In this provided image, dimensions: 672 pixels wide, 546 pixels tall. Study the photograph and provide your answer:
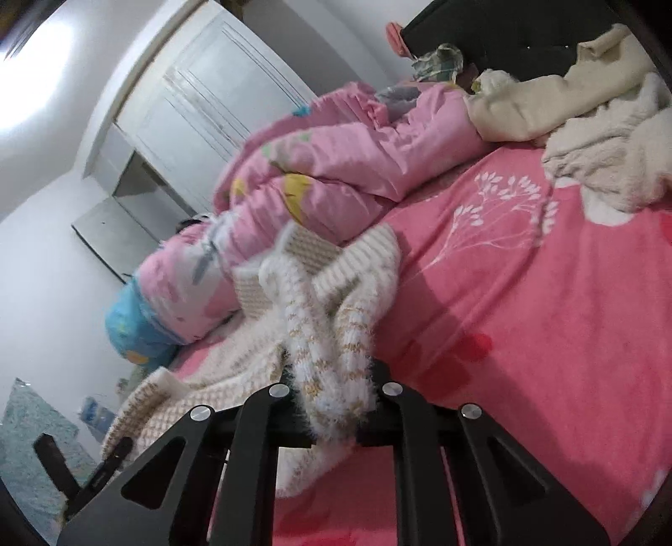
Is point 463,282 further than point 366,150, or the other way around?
point 366,150

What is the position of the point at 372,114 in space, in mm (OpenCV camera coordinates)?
(101, -414, 555)

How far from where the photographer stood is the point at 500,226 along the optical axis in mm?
235

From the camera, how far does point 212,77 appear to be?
153.9 cm

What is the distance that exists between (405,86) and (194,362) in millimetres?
980

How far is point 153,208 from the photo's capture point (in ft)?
8.544

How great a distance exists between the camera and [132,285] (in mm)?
689

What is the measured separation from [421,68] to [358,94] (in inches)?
20.77

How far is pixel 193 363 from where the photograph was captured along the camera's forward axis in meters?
0.611

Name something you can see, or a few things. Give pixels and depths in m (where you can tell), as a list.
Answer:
- headboard (504,33)
- sweater (331,303)
- quilt (336,167): 0.455 m
- cream fleece garment (588,105)
- blanket (524,315): 0.161 m

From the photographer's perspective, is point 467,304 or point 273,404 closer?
point 273,404

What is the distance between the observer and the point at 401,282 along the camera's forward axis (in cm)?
28.6

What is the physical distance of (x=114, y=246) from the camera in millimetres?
2015

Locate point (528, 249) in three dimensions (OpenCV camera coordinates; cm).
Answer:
(18.7, -2.7, 19.4)

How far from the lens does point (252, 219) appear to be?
20.60 inches

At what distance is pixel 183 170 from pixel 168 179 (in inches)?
8.75

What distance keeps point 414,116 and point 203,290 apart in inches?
24.45

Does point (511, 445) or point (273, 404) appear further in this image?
point (273, 404)
